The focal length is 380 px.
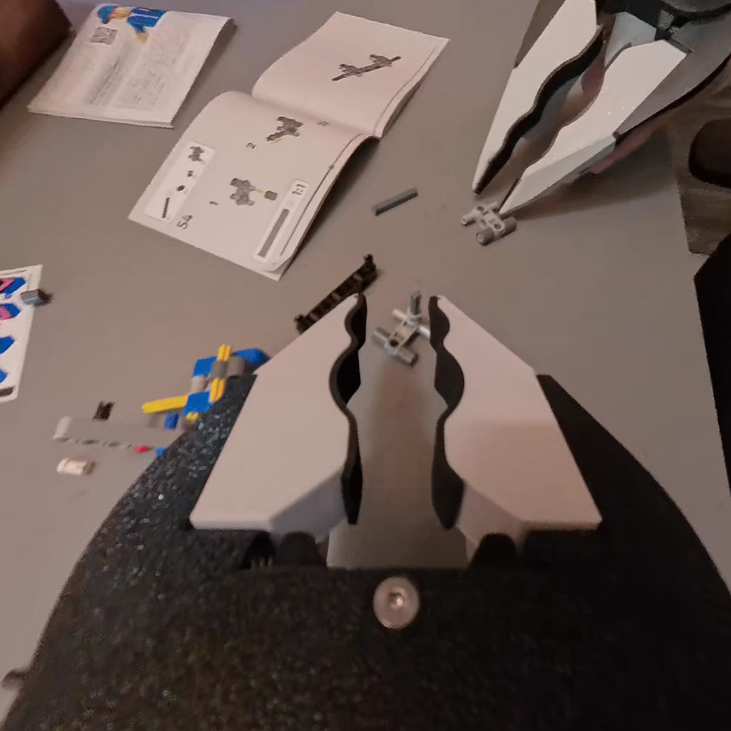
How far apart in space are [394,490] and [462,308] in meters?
0.10

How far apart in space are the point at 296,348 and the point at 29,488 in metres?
0.15

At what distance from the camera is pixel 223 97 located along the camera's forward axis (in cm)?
24.8

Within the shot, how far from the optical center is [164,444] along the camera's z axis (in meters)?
0.17

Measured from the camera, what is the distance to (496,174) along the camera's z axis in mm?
213

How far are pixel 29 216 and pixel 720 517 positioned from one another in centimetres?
38.6

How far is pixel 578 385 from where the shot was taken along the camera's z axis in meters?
0.18

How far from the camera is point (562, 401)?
0.09 metres

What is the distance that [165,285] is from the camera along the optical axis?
21.3 cm

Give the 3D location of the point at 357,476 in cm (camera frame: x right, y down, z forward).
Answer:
(-0.1, 2.2, 8.1)

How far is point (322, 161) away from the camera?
22.2 centimetres

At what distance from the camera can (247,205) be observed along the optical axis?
8.73 inches

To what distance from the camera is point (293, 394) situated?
0.302ft

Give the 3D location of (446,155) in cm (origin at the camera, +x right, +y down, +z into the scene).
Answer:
(5.5, -14.2, 24.1)

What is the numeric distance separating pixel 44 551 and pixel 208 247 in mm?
154

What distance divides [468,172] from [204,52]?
0.742 ft

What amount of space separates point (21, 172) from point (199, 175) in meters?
0.12

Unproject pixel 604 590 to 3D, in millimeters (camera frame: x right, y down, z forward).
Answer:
(35, 32, 54)
